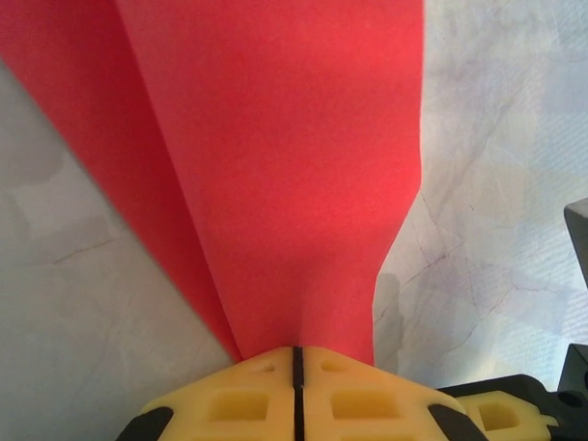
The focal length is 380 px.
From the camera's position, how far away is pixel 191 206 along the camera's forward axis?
0.07 meters

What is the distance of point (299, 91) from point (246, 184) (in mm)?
23

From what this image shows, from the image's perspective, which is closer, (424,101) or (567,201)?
(424,101)

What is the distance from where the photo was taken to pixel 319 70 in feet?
0.26

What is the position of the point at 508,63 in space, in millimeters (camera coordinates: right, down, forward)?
(79, -58, 139)

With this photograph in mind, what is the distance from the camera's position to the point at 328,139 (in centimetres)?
8.6

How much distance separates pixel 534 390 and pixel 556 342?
205mm

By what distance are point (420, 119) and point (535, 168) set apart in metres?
0.10

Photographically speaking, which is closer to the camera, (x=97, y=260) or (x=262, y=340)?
(x=97, y=260)

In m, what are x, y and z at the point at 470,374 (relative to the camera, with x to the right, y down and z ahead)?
(0.084, 0.073, 0.178)

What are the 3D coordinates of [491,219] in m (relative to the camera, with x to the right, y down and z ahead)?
(0.083, 0.000, 0.157)

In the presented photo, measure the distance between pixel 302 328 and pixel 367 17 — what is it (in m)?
0.07

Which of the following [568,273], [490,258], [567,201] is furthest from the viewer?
[568,273]

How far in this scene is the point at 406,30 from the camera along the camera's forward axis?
0.10 meters

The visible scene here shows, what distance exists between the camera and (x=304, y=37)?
0.249 feet

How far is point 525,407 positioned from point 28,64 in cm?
14.6

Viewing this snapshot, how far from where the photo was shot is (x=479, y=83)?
12.8 cm

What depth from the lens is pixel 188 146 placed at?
66 millimetres

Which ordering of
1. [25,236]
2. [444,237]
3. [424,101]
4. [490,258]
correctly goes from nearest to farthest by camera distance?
[25,236] < [424,101] < [444,237] < [490,258]

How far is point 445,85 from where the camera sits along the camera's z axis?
11.5cm

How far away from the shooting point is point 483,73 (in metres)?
0.13

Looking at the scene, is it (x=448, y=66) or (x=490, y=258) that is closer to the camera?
(x=448, y=66)

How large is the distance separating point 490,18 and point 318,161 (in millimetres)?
89
